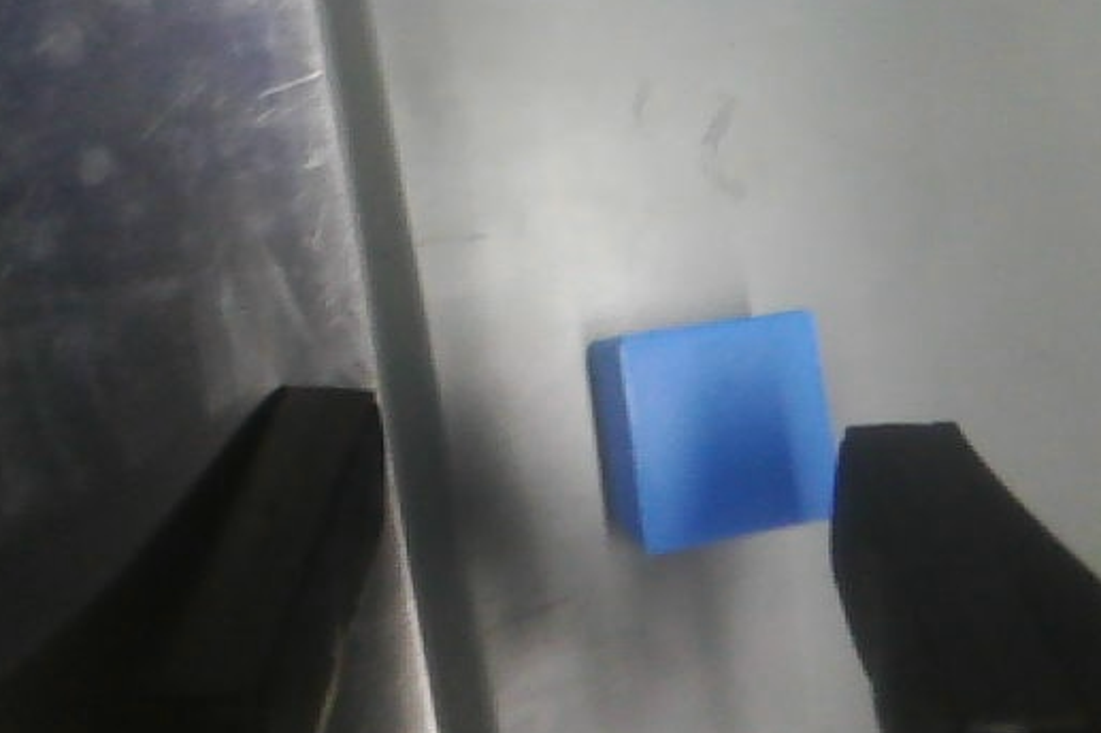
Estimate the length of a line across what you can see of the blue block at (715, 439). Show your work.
Real size ≈ 3.5 cm
Edge pixels: (699, 324), (730, 535)
Apparent size = √((730 - 699)² + (535 - 324)²) = 213 px
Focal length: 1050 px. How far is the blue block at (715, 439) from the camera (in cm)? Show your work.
Distance = focal length × real size / apparent size = 1050 × 3.5 / 213 = 17.3 cm
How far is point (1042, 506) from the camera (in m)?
0.231
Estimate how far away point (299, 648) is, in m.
0.088
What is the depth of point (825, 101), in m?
0.229
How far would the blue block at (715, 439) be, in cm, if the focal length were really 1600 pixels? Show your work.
Distance = focal length × real size / apparent size = 1600 × 3.5 / 213 = 26.3 cm
